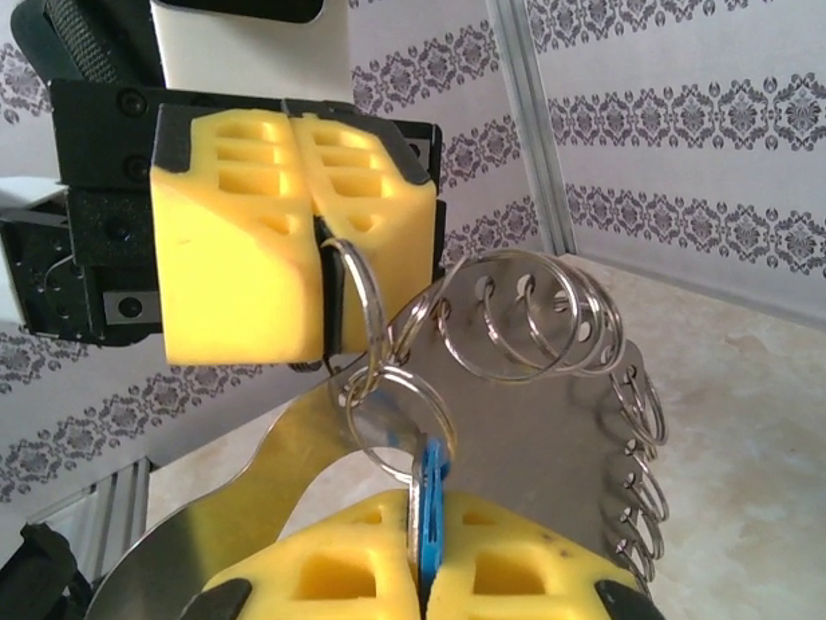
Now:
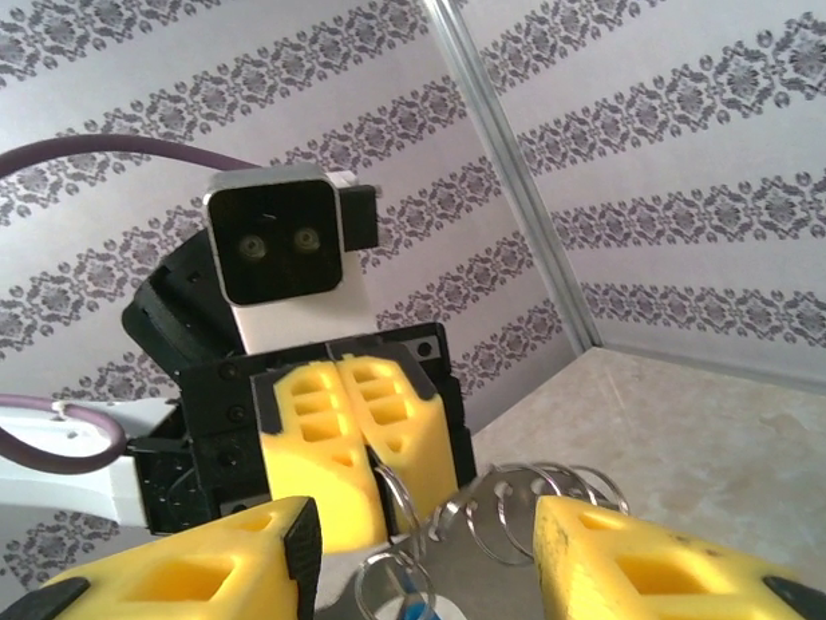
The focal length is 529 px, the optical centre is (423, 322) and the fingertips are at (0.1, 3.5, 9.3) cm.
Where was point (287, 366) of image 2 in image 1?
[218, 107]
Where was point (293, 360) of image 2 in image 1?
[230, 105]
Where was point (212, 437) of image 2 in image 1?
[98, 193]
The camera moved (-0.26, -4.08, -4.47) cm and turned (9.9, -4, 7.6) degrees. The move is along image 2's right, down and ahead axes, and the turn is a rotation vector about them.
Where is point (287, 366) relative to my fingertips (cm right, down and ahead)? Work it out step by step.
In image 1: (218, 107)
Lens distortion: small
Corrected for the turn = (218, 107) rotated by (-9.9, 4, -7.6) degrees = (249, 235)
Shift in y = 235 - 366 = -131 px
Pixels from centre = 235 - 322 = -87 px
Depth = (focal length · move down - pixels from centre · move ahead) / shift = (529 · (-4.08) - (-87) · (-4.47)) / (-131) = (-2158.32 - 388.89) / (-131) = -2547.21 / (-131) = 19.4 cm
Right of the camera = (x - centre x) · depth / focal length = (287 - 423) · 19.4 / 529 = -5.0 cm
Down from the camera = (y - centre y) · depth / focal length = (366 - 322) · 19.4 / 529 = 1.6 cm
From the fingertips = (right, down, depth) - fingertips = (-5.0, 1.6, 19.4) - (0.1, 3.5, 9.3) = (-5.1, -1.9, 10.1) cm
If I closed now, would that point be between the fingertips? no
